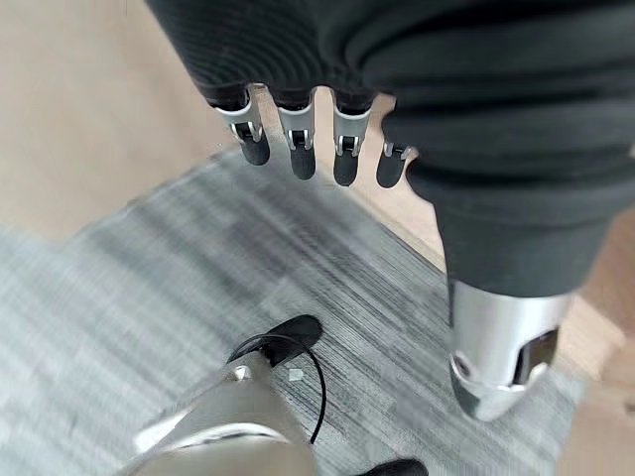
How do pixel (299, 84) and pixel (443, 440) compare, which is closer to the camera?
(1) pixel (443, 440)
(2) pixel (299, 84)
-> 2
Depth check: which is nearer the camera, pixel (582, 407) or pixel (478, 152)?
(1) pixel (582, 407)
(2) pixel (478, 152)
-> 2
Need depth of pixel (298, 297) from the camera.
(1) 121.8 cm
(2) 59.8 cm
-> 2
